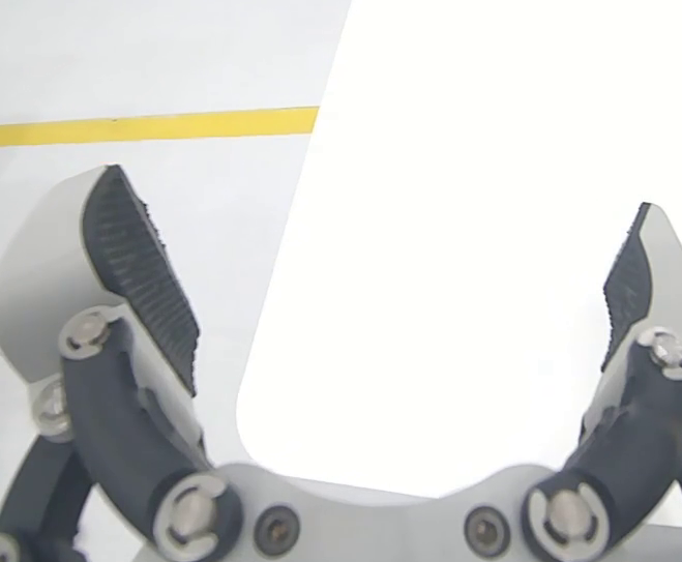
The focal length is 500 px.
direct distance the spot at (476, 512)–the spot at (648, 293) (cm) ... 5.9
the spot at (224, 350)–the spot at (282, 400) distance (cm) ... 76.2
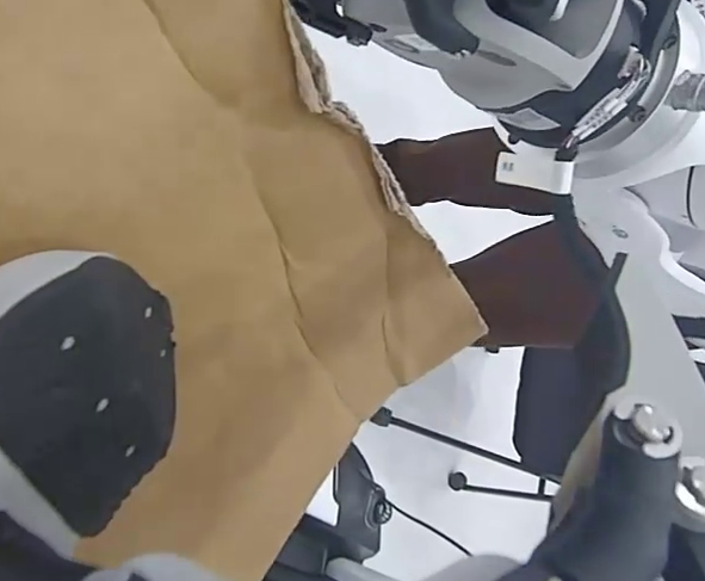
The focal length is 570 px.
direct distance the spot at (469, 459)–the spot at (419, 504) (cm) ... 33.0
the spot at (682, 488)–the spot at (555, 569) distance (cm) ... 2.8
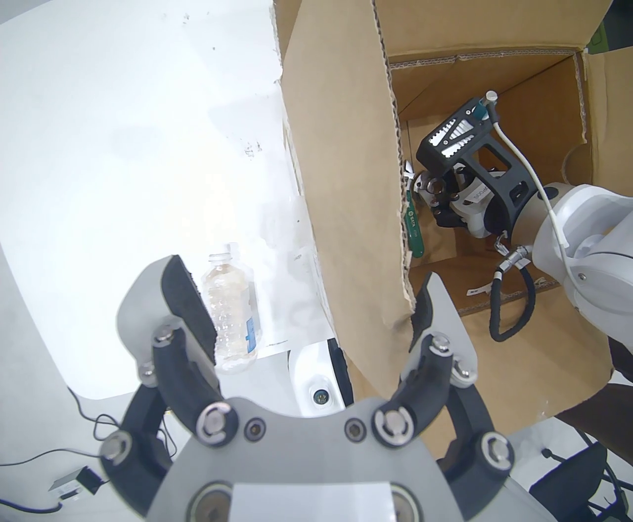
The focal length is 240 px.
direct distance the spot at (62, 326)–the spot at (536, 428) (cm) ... 229.2
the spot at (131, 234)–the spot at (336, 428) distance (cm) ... 39.3
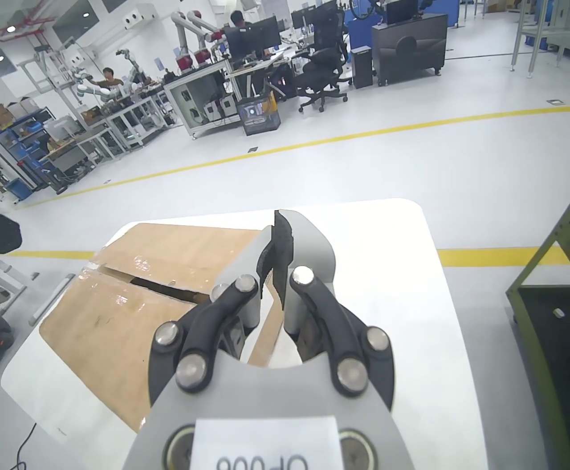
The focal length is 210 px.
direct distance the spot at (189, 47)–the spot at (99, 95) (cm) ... 207.1
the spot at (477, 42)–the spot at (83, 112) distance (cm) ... 754.7
